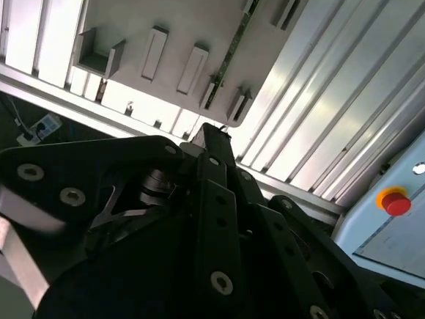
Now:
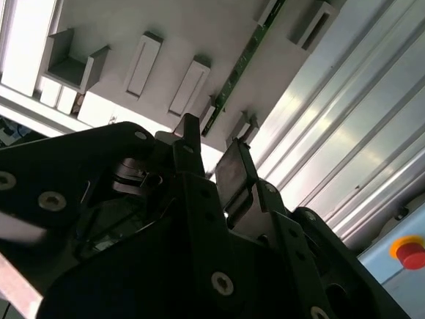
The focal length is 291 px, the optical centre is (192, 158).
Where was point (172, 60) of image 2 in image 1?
[177, 48]
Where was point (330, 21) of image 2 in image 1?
[302, 5]
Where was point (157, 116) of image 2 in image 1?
[167, 96]
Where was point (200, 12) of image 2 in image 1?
[197, 7]
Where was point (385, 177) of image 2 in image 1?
[366, 140]
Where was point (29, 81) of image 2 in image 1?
[61, 74]
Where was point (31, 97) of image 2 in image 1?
[62, 88]
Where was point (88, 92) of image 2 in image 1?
[109, 80]
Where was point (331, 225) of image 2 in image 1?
[324, 186]
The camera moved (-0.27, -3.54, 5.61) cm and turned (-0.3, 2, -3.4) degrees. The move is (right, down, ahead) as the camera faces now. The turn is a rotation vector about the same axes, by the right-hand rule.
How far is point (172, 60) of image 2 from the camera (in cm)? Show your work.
Match in image 1: (177, 48)
Lens distortion: small
With the camera's turn undone = (177, 48) rotated by (0.3, -2, 3.4) degrees = (173, 45)
Disparity in y = 45 - 60 = -15 px
Pixels from centre = 45 - 158 = -113 px
Depth = (focal length × move down - pixels from centre × move ahead) / disparity = (291 × (-3.54) - (-113) × 5.61) / (-15) = (-1030.14 - (-633.93)) / (-15) = -396.21 / (-15) = 26.4 cm
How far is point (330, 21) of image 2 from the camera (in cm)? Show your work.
Match in image 1: (302, 5)
Lens distortion: small
With the camera's turn undone = (302, 5) rotated by (0.3, -2, 3.4) degrees = (300, 11)
Disparity in x = 300 - 330 = -30 px
Pixels from centre = 300 - 192 = 108 px
Depth = (focal length × move right - pixels from centre × move ahead) / disparity = (291 × (-0.27) - 108 × 5.61) / (-30) = (-78.57 - 605.88) / (-30) = -684.45 / (-30) = 22.8 cm
